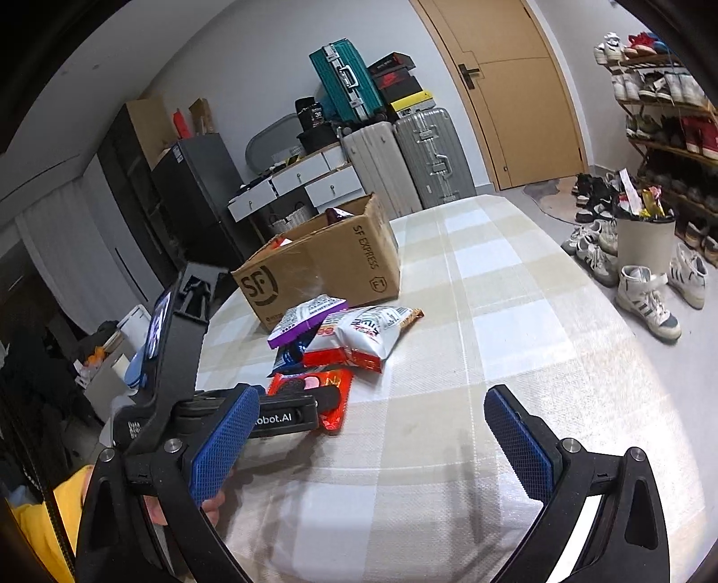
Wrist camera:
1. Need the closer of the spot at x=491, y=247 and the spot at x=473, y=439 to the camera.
The spot at x=473, y=439 is in front.
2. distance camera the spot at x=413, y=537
The camera is 119 mm from the spot at x=413, y=537.
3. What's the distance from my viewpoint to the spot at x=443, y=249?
It's about 392 mm away.
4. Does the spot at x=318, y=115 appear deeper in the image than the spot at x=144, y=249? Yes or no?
No
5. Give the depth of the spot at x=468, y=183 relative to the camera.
Around 1622 mm.
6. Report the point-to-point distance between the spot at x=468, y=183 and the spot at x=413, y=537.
Roughly 1900 mm.
